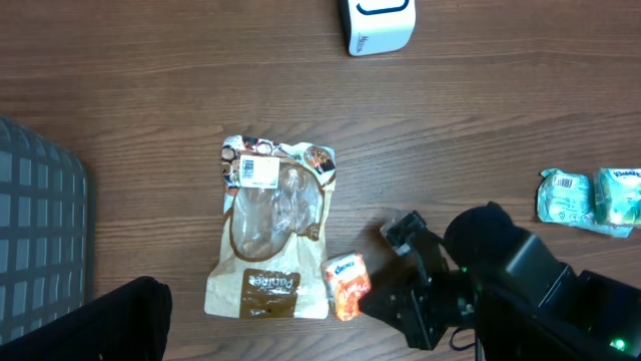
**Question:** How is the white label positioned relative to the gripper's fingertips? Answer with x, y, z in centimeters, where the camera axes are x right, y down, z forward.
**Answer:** (-8.0, -4.6, 31.4)

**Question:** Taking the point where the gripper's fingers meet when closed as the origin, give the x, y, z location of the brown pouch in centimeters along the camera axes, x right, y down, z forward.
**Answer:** (-6.6, 3.6, 32.3)

